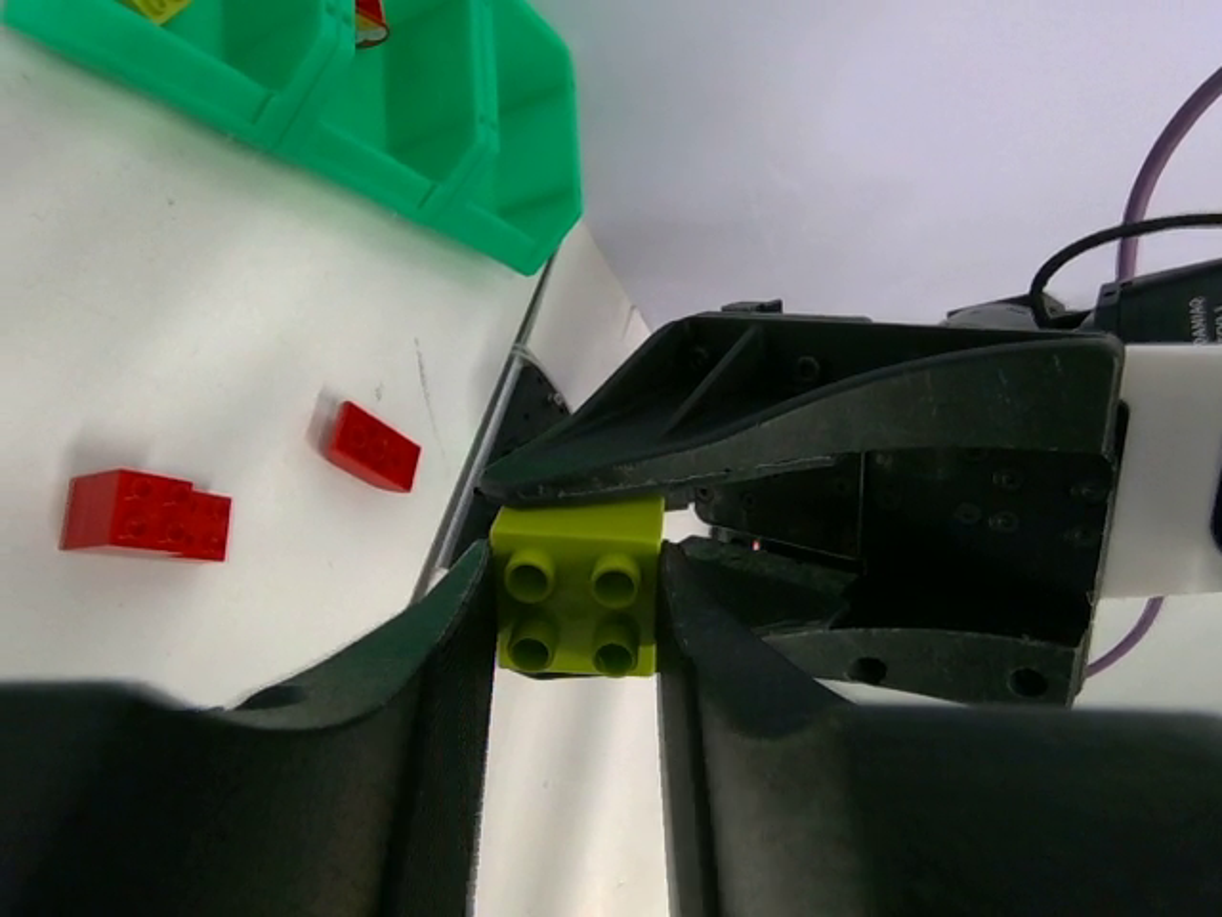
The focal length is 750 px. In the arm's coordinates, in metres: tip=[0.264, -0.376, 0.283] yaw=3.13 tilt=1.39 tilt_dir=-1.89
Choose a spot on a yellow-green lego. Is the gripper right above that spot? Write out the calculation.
Yellow-green lego: at (577, 587)
Where the gripper would land: left of the picture
Offset right in the picture ≈ -0.007 m (measured in the arm's xy plane; from this camera angle, the point appears right of the landing spot)
Offset up in the picture ≈ -0.008 m
Picture right, in the arm's axes = (cos(yaw), sin(yaw)) = (cos(3.13), sin(3.13)) = (-1.000, 0.012)
Picture up, in the arm's axes = (-sin(yaw), cos(yaw)) = (-0.012, -1.000)
Move = offset right × picture right + offset up × picture up = -0.007 × (-1.000, 0.012) + (-0.008) × (-0.012, -1.000) = (0.007, 0.008) m
New position = tip + move = (0.264, -0.376) + (0.007, 0.008) = (0.271, -0.368) m
Distance to move = √(0.007² + 0.008²) = 0.011 m
Lined up (within 0.02 m)? 0.011 < 0.02, so yes
